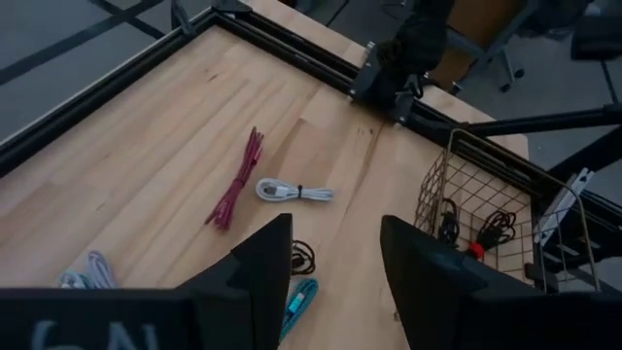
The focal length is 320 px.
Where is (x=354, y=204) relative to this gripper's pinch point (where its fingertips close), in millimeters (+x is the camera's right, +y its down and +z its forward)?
(54, 23, 385)

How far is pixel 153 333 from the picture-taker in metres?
0.035

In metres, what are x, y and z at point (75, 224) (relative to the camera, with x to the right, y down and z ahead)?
(-0.278, 0.054, 0.364)

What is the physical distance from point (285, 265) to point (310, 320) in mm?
329

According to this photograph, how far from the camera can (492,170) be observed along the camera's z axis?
63.5 centimetres

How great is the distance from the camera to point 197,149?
1.530 ft

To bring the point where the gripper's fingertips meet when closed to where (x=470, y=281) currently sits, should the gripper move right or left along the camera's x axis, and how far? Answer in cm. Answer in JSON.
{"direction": "right", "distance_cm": 2.1}

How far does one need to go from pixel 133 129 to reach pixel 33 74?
152.4 centimetres

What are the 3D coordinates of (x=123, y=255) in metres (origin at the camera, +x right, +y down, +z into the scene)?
(-0.219, 0.089, 0.362)

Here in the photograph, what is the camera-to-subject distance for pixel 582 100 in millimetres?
3062

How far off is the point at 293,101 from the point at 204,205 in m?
0.262

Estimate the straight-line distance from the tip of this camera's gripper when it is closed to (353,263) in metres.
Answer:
0.348

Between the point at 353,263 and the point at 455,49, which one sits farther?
the point at 455,49

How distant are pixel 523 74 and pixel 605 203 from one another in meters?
2.887

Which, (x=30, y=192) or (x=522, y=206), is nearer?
(x=30, y=192)

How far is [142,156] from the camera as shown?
434mm

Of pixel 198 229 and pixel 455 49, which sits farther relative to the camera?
pixel 455 49

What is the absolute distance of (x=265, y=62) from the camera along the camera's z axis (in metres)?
0.618

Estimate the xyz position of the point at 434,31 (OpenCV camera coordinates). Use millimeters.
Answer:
(194, -233, 497)

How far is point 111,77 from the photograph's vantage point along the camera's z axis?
1.540 ft

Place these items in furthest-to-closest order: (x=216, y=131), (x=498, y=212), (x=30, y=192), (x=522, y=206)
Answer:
(x=522, y=206), (x=498, y=212), (x=216, y=131), (x=30, y=192)

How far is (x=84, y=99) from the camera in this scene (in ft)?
1.443

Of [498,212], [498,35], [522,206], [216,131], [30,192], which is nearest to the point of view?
[30,192]

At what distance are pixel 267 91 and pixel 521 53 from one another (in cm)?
364.4

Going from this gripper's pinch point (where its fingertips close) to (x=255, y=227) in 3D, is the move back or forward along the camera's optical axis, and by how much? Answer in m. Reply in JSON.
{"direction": "forward", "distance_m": 0.317}

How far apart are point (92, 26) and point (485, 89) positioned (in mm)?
2818

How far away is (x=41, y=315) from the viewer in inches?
1.32
